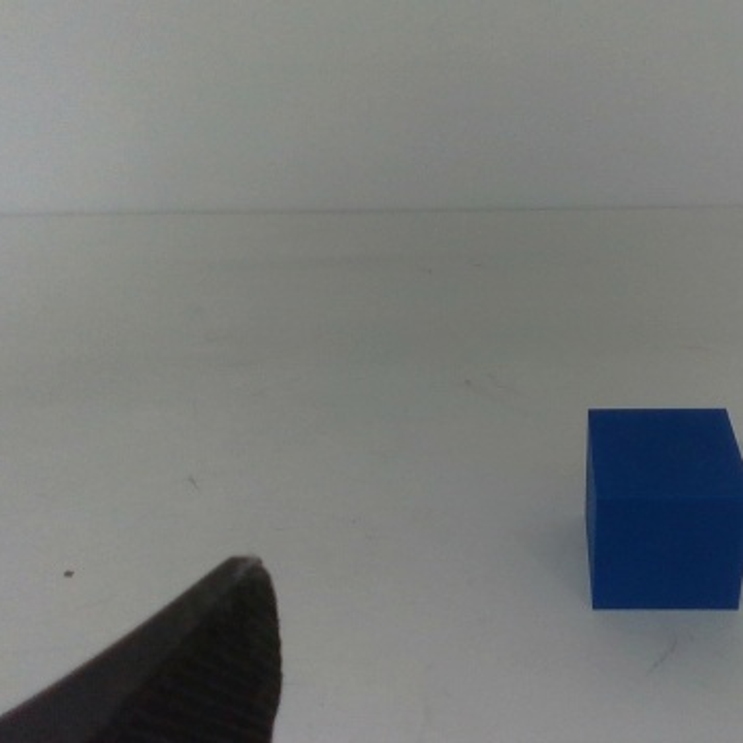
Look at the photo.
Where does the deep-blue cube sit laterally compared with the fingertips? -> 4.4 centimetres to the right
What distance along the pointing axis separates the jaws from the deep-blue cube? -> 17.4 centimetres
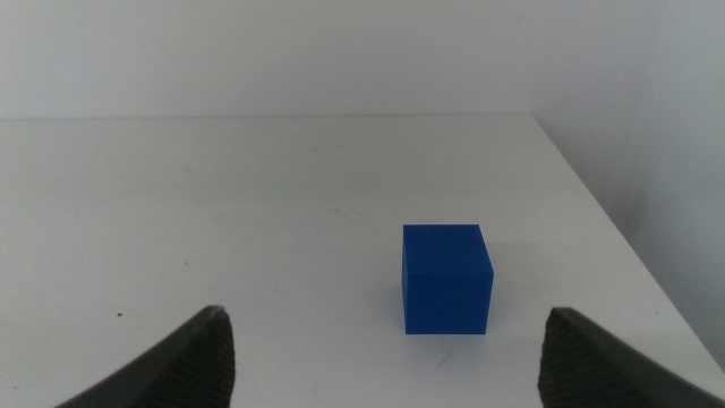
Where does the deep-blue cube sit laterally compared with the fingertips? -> 4.4 centimetres to the right
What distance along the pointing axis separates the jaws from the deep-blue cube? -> 17.3 centimetres
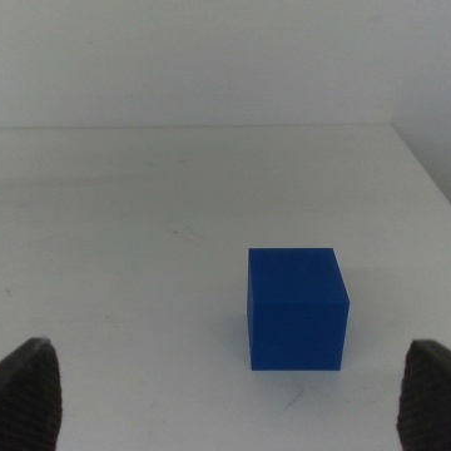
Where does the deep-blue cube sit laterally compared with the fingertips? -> 4.4 centimetres to the right
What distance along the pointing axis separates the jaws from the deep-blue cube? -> 16.3 centimetres
